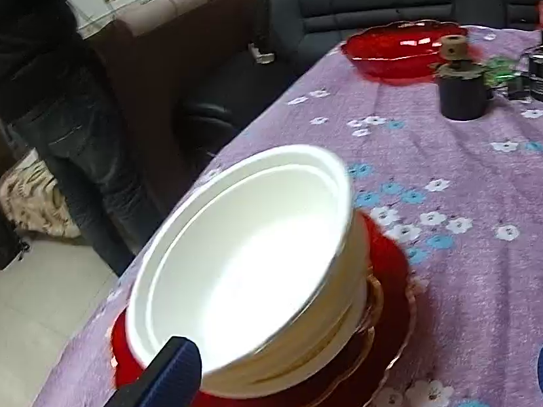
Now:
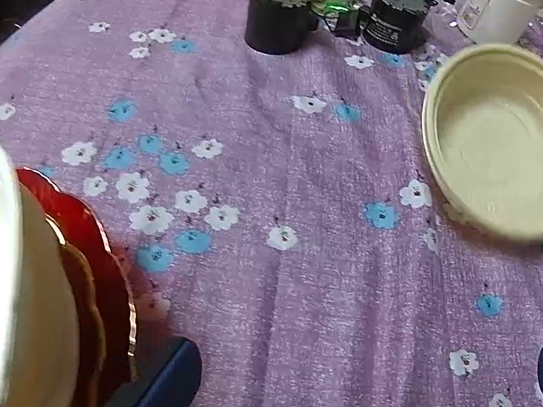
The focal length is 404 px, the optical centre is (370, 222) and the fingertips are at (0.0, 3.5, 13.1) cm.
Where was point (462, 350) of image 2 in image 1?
out of view
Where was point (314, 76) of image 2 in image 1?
[502, 127]
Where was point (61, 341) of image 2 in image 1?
[355, 291]
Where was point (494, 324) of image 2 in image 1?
out of view
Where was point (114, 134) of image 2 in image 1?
[358, 185]
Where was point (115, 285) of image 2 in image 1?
[393, 266]
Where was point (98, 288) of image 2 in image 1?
[376, 268]
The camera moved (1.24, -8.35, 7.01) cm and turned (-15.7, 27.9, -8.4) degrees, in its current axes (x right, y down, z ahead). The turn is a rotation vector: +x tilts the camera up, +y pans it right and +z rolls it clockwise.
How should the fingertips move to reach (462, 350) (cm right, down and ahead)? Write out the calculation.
Match in image 1: out of view, so can't triangulate
Estimated depth ≈ 23.8 cm
Right of the camera ≈ 5.7 cm
Down from the camera ≈ 8.0 cm
From the fingertips = (right, down, depth) - fingertips = (5.7, 8.0, 23.8) - (0.0, 3.5, 13.1) = (5.7, 4.5, 10.7) cm
Would the fingertips close on that exact spot? no
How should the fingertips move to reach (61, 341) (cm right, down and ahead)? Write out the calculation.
Match in image 1: (355, 291)
Lens distortion: too large to triangulate
Estimated depth ≈ 11.1 cm
Right of the camera ≈ -11.3 cm
Down from the camera ≈ 4.4 cm
From the fingertips = (right, down, depth) - fingertips = (-11.3, 4.4, 11.1) - (0.0, 3.5, 13.1) = (-11.3, 0.9, -2.0) cm
Would the fingertips close on that exact spot? no
